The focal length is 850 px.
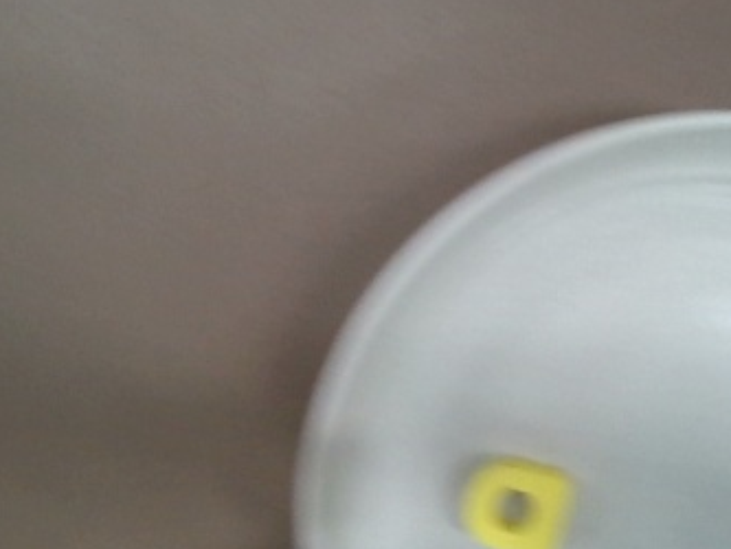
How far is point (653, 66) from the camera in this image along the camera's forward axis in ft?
0.701

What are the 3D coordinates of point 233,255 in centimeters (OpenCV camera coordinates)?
(-3.4, -0.5, 23.0)

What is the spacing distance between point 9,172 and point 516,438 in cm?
15.2

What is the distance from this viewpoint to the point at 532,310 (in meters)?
0.213

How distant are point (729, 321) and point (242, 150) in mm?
134

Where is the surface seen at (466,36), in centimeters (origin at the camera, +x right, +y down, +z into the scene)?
(2.6, -6.1, 21.8)

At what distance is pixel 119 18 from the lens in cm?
22.8

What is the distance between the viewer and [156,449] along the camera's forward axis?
23.8cm

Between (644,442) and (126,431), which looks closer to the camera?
(644,442)

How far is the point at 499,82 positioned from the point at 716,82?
0.183ft

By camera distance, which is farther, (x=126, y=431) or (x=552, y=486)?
(x=126, y=431)

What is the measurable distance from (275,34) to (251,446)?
11.0cm

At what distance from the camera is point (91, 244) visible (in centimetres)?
23.4

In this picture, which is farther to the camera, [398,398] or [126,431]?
[126,431]

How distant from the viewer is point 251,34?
224 mm

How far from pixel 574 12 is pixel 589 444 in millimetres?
112

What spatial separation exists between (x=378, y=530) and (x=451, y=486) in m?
0.022

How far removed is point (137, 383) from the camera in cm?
23.7

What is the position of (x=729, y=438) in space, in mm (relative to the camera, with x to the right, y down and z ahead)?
(96, 43, 215)

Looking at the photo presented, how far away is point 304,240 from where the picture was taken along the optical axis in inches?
8.96

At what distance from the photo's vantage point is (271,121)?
0.741 ft
